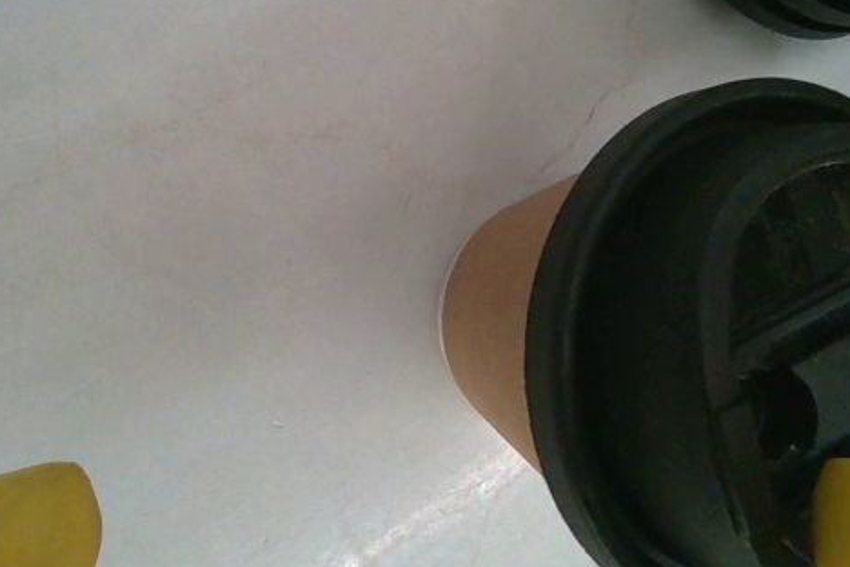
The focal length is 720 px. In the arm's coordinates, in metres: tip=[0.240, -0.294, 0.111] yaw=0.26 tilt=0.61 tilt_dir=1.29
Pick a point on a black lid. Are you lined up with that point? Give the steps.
Black lid: at (776, 289)
Spot straight below the gripper: (325, 395)
Error right in the picture ~ 0.042 m
Error up in the picture ~ 0.027 m
Picture right, in the arm's axes = (cos(yaw), sin(yaw)) = (cos(0.26), sin(0.26)) = (0.966, 0.257)
Picture up, in the arm's axes = (-sin(yaw), cos(yaw)) = (-0.257, 0.966)
Move = error right * picture right + error up * picture up = 0.042 * (0.966, 0.257) + 0.027 * (-0.257, 0.966) = (0.034, 0.037) m
New position = tip + move = (0.240, -0.294) + (0.034, 0.037) = (0.274, -0.257) m
Length of the move = sqrt(0.034**2 + 0.037**2) = 0.050 m
Lined up (within 0.02 m)? 0.050 >= 0.02, so no
